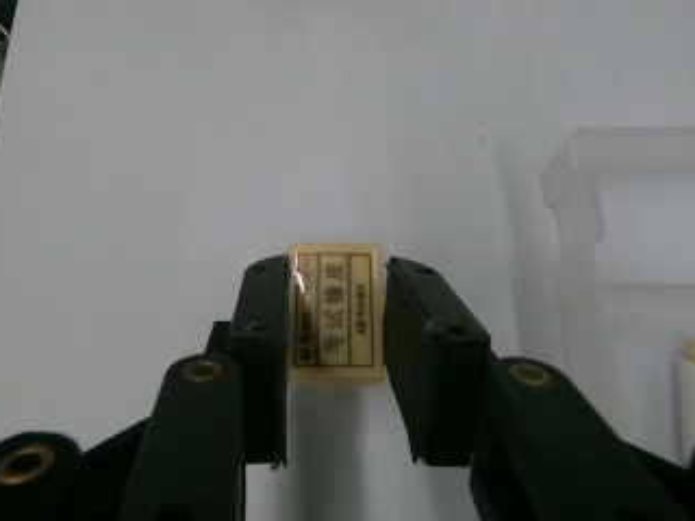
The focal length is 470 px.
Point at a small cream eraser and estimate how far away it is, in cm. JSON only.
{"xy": [333, 287], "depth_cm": 9.9}
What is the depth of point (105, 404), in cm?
12.7
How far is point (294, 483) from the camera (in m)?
0.117
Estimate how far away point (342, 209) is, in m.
0.140
